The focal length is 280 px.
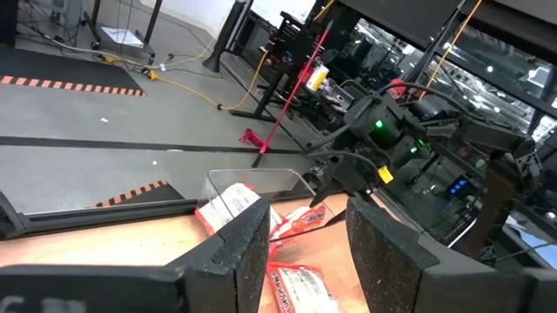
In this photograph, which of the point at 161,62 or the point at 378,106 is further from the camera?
the point at 161,62

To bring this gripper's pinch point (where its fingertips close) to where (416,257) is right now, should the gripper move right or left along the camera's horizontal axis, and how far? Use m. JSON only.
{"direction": "right", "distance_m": 0.020}

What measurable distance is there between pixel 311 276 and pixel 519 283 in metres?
0.475

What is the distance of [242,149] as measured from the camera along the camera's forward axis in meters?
2.474

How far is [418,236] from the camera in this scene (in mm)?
73

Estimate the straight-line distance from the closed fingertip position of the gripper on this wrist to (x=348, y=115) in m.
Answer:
0.371

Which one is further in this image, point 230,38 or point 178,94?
point 230,38

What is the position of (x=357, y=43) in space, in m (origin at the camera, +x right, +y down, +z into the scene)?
(0.955, -1.459, 3.518)

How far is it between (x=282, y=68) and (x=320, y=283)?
218.0cm

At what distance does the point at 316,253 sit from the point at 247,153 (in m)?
1.918

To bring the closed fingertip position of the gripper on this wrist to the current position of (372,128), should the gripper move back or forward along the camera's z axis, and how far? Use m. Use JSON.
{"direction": "forward", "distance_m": 0.303}

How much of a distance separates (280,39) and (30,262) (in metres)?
2.347

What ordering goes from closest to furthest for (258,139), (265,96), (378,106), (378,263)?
(378,263) → (378,106) → (258,139) → (265,96)

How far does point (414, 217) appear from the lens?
327.5 cm

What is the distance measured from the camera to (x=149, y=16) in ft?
10.741

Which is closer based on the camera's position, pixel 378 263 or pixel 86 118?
pixel 378 263

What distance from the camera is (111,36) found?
2.363m

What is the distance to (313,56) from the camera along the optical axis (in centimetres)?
226.2

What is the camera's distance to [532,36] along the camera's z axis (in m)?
2.464

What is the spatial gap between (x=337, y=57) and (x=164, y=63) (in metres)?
2.070

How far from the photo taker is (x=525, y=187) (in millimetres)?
519

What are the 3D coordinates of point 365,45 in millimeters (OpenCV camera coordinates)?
(1050, -1409, 3474)

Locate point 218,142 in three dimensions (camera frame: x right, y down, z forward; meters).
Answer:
(-0.518, -0.143, 2.350)

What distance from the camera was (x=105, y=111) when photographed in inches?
74.63

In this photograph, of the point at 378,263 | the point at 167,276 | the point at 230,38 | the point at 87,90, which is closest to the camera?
the point at 167,276

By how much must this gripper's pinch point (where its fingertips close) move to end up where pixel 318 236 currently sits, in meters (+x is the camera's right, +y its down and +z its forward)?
(0.078, 0.159, 0.545)

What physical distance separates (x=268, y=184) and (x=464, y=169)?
318.9 cm
